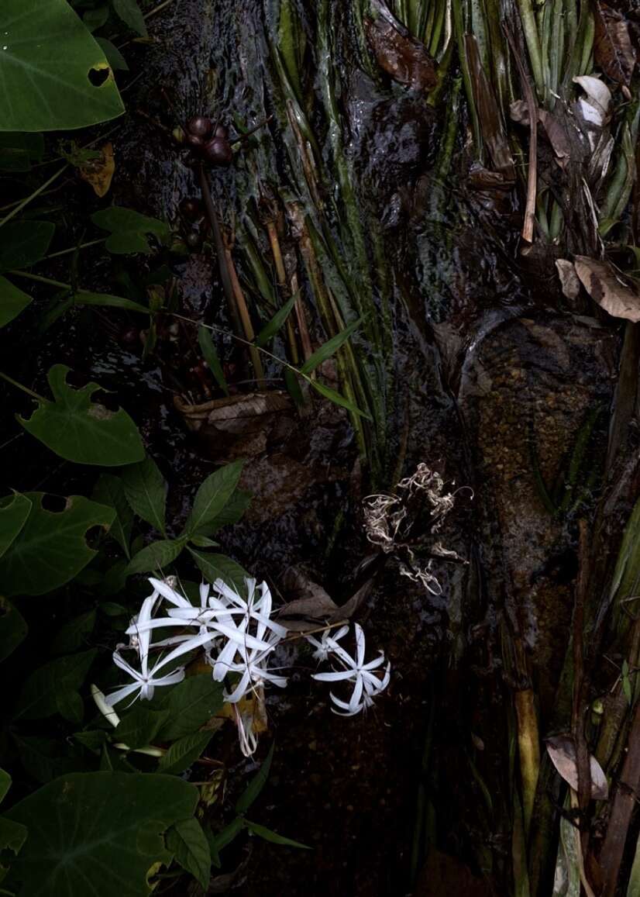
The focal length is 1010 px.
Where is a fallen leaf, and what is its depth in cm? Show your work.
Pixel: (315, 601)
Edge pixels: (280, 607), (363, 602)
Size in pixels = √((363 - 280)² + (607 - 602)²) = 83 px
Actual size ≈ 11.0 cm
Depth = focal length × actual size / size in pixels = 1010 × 11.0 / 83 = 133.9 cm
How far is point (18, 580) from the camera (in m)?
1.112
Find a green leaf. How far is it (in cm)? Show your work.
Pixel: (84, 425)
Edge pixels: (39, 401), (141, 458)
Size in pixels = √((141 - 39)² + (458 - 401)²) = 117 px
Actual size ≈ 13.5 cm
Depth = focal length × actual size / size in pixels = 1010 × 13.5 / 117 = 116.5 cm
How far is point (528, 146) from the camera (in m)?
1.458
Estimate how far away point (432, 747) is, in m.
1.389
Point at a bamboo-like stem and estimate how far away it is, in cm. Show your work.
Pixel: (528, 750)
Edge pixels: (526, 690), (528, 835)
Size in pixels = √((528 - 526)² + (835 - 690)²) = 145 px
Actual size ≈ 19.3 cm
Depth = focal length × actual size / size in pixels = 1010 × 19.3 / 145 = 134.4 cm
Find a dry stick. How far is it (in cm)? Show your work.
Pixel: (582, 681)
Edge pixels: (579, 522), (584, 856)
Size in pixels = √((584 - 579)² + (856 - 522)²) = 334 px
Actual size ≈ 43.5 cm
Depth = focal length × actual size / size in pixels = 1010 × 43.5 / 334 = 131.5 cm
